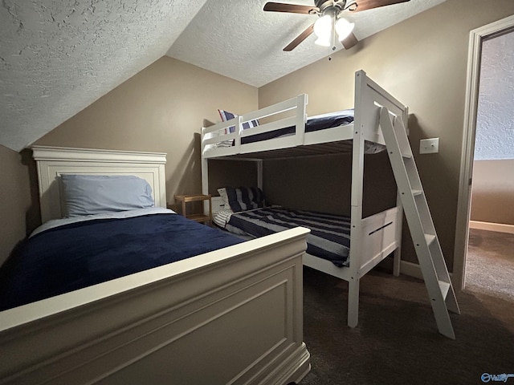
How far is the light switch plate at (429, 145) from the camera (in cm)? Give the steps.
Edges: (419, 145), (439, 145)
Actual size ≈ 16.3 cm
Size in pixels = 439 − 419 = 20 px
Focal length ≈ 210 px
Distance from the camera = focal length × actual size ÷ size in pixels = 210 × 16.3 ÷ 20 = 171.2 cm
